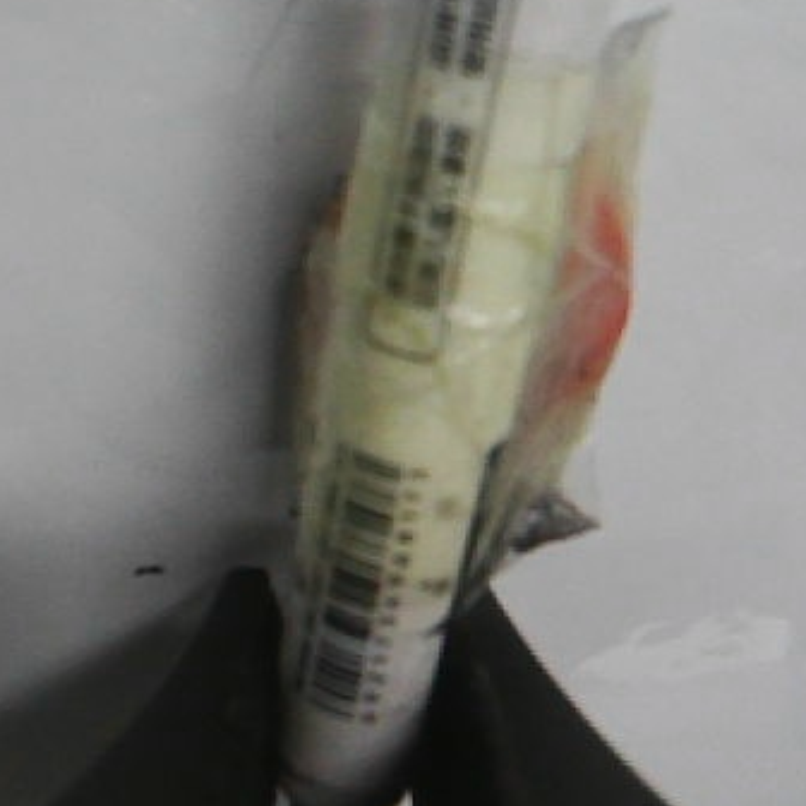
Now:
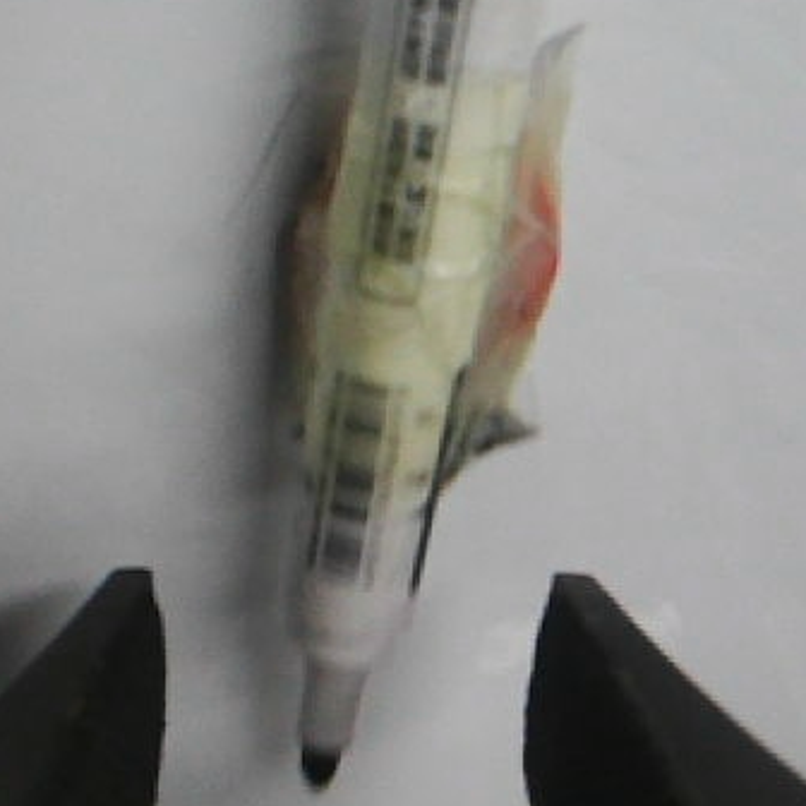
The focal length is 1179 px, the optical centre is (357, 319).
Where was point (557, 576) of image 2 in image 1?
on the gripper
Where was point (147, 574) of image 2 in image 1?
on the gripper
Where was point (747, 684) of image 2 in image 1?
out of view
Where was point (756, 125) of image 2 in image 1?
out of view
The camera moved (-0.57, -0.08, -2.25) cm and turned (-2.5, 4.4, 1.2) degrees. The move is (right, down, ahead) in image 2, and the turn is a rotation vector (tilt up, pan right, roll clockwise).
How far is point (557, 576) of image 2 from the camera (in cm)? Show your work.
In image 1: it moves with the camera, so can't triangulate
Estimated depth: about 11.1 cm
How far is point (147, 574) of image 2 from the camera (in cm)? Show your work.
In image 1: it moves with the camera, so can't triangulate
Estimated depth: about 11.1 cm
